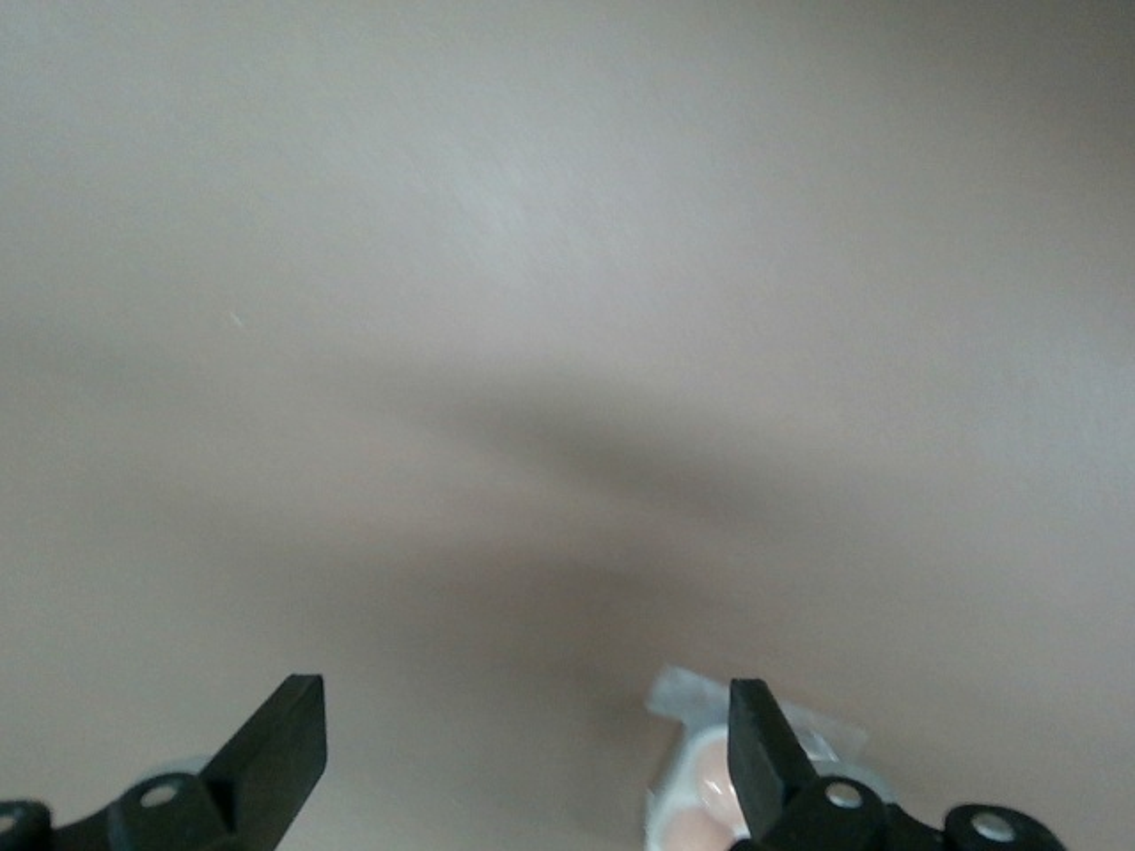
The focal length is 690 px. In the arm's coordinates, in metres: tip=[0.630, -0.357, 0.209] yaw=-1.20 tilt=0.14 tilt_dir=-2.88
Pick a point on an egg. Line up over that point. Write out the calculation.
Egg: at (712, 766)
Spot straight below the gripper: (559, 457)
Offset right in the picture ≈ 0.079 m
Offset up in the picture ≈ -0.158 m
Picture right, in the arm's axes = (cos(yaw), sin(yaw)) = (cos(-1.20), sin(-1.20)) = (0.362, -0.932)
Picture up, in the arm's axes = (-sin(yaw), cos(yaw)) = (0.932, 0.362)
Move = offset right × picture right + offset up × picture up = 0.079 × (0.362, -0.932) + (-0.158) × (0.932, 0.362) = (-0.119, -0.131) m
Goal = tip + move = (0.630, -0.357) + (-0.119, -0.131) = (0.511, -0.488) m
Length of the move = √((-0.119)² + (-0.131)²) = 0.177 m
Lined up before the move (within 0.02 m)? 0.177 ≥ 0.02, so no
